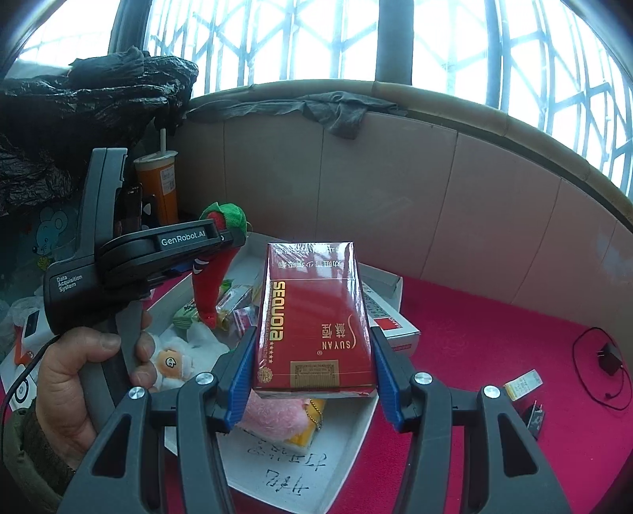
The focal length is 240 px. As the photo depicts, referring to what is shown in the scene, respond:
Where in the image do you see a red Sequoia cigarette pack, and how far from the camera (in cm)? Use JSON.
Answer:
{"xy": [317, 316], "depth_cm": 11.1}

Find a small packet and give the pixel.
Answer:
[522, 384]

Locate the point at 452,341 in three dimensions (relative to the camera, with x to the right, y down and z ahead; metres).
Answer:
(0.187, 0.099, 0.280)

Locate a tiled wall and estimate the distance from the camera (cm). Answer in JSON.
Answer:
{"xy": [396, 190], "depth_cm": 33.9}

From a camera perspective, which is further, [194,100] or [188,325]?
[194,100]

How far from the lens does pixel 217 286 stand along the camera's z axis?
0.215 metres

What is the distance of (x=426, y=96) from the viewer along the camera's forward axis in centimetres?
26.7

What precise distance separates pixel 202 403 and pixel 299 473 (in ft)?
0.513

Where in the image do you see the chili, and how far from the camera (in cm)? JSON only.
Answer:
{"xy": [210, 285], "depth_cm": 21.0}

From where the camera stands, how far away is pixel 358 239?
40.3cm

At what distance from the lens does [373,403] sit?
0.179 meters

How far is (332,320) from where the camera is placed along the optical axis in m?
0.110

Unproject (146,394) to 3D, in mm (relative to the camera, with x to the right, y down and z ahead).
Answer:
(-60, 46, 64)

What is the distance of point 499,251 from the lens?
313 mm

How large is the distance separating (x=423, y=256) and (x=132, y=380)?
15.98 inches

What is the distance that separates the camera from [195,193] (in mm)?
486

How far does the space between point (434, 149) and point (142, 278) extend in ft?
1.192

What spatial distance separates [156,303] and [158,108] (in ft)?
0.995

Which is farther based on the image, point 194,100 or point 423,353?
point 194,100

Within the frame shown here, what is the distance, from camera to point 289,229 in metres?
0.445
